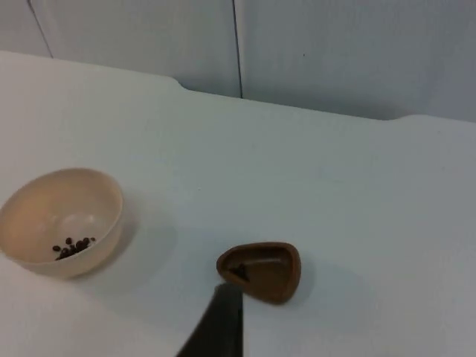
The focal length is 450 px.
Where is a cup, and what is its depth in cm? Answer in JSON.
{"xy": [262, 270], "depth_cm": 52.1}
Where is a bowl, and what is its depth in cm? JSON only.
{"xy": [44, 201], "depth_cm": 57.4}
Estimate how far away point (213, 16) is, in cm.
70.4
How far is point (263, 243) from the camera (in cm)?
52.4
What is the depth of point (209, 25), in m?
0.72
